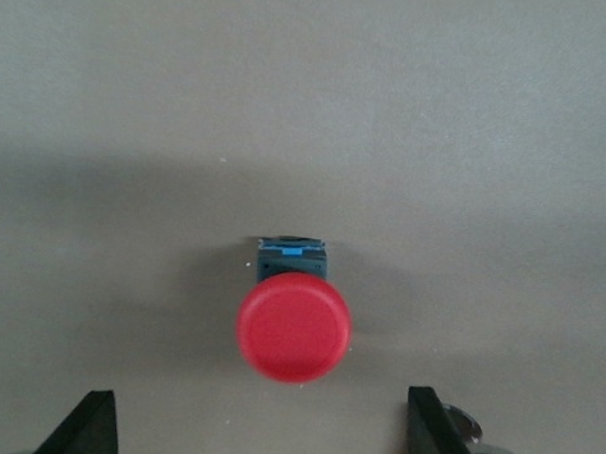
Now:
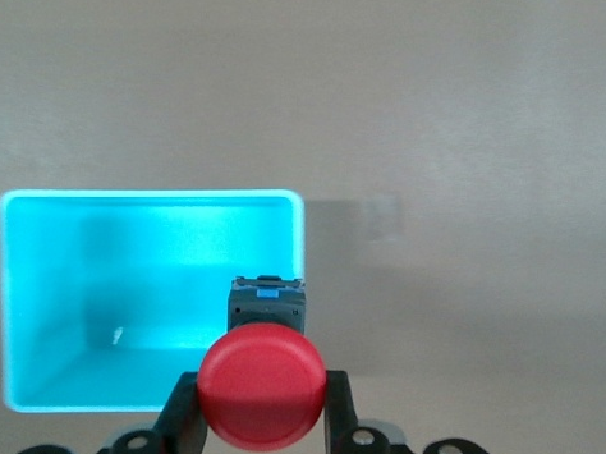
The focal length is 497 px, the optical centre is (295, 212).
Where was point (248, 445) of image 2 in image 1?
moved
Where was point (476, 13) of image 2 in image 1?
out of view
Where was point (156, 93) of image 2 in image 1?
out of view
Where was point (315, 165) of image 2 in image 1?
out of view
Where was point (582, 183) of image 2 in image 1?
out of view
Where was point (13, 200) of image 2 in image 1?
out of view
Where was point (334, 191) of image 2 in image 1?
out of view
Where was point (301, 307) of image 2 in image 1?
moved
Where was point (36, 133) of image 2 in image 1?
out of view
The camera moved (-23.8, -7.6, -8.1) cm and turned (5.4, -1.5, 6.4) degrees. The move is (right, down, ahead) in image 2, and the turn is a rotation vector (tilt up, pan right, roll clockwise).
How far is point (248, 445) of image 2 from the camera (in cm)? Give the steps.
Same point in image 1: it moved, so can't triangulate
Depth ≈ 14.4 cm
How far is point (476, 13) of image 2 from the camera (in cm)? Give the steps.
Same point in image 1: out of view, so can't triangulate
Depth ≈ 29.9 cm
